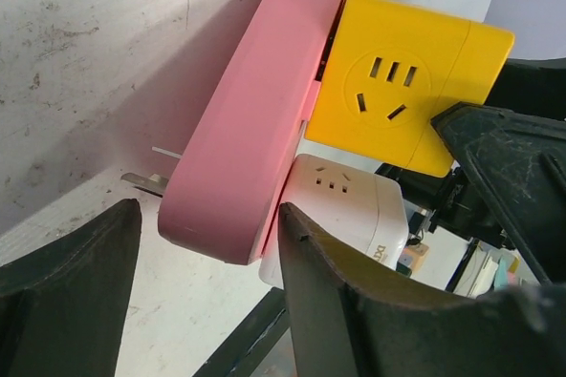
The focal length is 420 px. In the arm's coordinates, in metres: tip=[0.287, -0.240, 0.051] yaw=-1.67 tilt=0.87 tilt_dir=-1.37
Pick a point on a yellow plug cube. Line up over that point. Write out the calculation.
Yellow plug cube: pixel (417, 58)
Where the gripper would land: (132, 159)
Gap right in the picture ≈ 0.073 m
Gap up in the picture ≈ 0.044 m
Picture right, in the arm's axes = (cos(yaw), sin(yaw)) = (cos(-1.67), sin(-1.67)) = (-0.099, -0.995)
Picture up, in the arm's axes = (-sin(yaw), cos(yaw)) = (0.995, -0.099)
Move = gap right × picture right + gap up × picture up = 0.073 × (-0.099, -0.995) + 0.044 × (0.995, -0.099) = (0.037, -0.077) m
Target = tip + move = (0.287, -0.240) + (0.037, -0.077) = (0.324, -0.317) m
Distance to move = √(0.037² + (-0.077)²) = 0.085 m
Lined up before moving (within 0.02 m)? 0.085 ≥ 0.02, so no
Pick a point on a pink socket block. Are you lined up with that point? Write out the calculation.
Pink socket block: pixel (223, 190)
Where the gripper would land: (132, 159)
Gap right in the picture ≈ -0.008 m (measured in the arm's xy plane; from this camera angle, the point appears right of the landing spot)
Gap up in the picture ≈ 0.023 m (measured in the arm's xy plane; from this camera angle, the point appears below the landing spot)
Picture right, in the arm's axes = (cos(yaw), sin(yaw)) = (cos(-1.67), sin(-1.67)) = (-0.099, -0.995)
Picture up, in the arm's axes = (-sin(yaw), cos(yaw)) = (0.995, -0.099)
Move = gap right × picture right + gap up × picture up = -0.008 × (-0.099, -0.995) + 0.023 × (0.995, -0.099) = (0.024, 0.006) m
Target = tip + move = (0.287, -0.240) + (0.024, 0.006) = (0.311, -0.234) m
Distance to move = √(0.024² + 0.006²) = 0.025 m
Lined up (within 0.02 m)? 0.025 ≥ 0.02, so no
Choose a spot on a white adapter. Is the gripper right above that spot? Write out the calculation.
White adapter: pixel (347, 197)
Where the gripper would land: (132, 159)
Gap right in the picture ≈ 0.065 m
Gap up in the picture ≈ -0.024 m
Picture right, in the arm's axes = (cos(yaw), sin(yaw)) = (cos(-1.67), sin(-1.67)) = (-0.099, -0.995)
Picture up, in the arm's axes = (-sin(yaw), cos(yaw)) = (0.995, -0.099)
Move = gap right × picture right + gap up × picture up = 0.065 × (-0.099, -0.995) + (-0.024) × (0.995, -0.099) = (-0.030, -0.062) m
Target = tip + move = (0.287, -0.240) + (-0.030, -0.062) = (0.257, -0.302) m
Distance to move = √((-0.030)² + (-0.062)²) = 0.069 m
Lined up (within 0.02 m)? 0.069 ≥ 0.02, so no
